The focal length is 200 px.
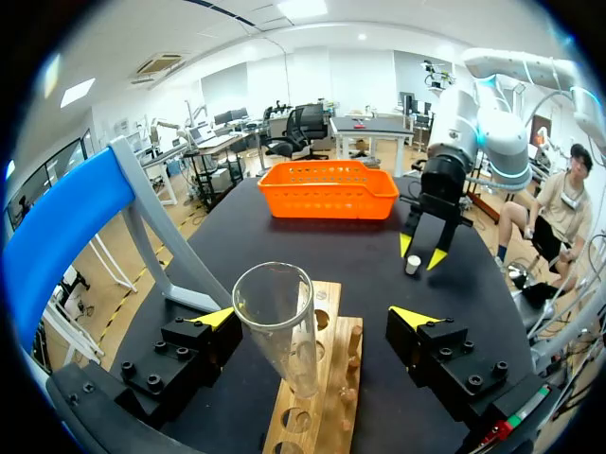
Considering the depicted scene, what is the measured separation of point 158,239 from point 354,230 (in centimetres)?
233.0

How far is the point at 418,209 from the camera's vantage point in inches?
11.77

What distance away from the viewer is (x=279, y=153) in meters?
2.036

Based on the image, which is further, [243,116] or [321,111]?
[243,116]

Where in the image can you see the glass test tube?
[276,321]

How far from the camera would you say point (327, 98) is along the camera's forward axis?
160.40 inches

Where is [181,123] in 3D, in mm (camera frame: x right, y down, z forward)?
(-1713, -1475, 1890)

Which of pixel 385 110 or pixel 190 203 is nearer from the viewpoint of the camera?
pixel 190 203

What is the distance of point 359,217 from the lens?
0.420 m

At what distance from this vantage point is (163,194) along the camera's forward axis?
9.558 feet

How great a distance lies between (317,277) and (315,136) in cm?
285.6

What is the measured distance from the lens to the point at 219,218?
476 millimetres

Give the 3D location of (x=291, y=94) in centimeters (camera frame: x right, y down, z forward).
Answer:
(-54.7, -358.4, 410.9)

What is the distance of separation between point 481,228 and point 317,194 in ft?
6.672

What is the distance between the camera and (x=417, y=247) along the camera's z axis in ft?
1.135

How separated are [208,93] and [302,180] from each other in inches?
246.01

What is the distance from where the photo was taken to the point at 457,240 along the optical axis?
1.143ft

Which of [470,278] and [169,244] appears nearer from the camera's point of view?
[169,244]
